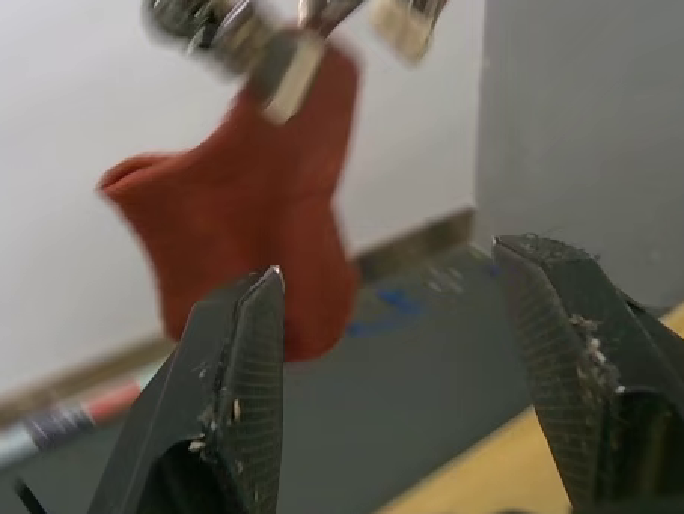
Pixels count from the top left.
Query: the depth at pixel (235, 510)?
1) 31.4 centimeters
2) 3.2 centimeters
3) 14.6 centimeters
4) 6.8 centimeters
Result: 4
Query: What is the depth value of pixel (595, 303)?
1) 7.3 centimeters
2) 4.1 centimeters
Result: 1
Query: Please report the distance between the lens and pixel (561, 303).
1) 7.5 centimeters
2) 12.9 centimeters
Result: 1
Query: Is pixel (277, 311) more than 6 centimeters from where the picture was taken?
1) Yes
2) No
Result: 1
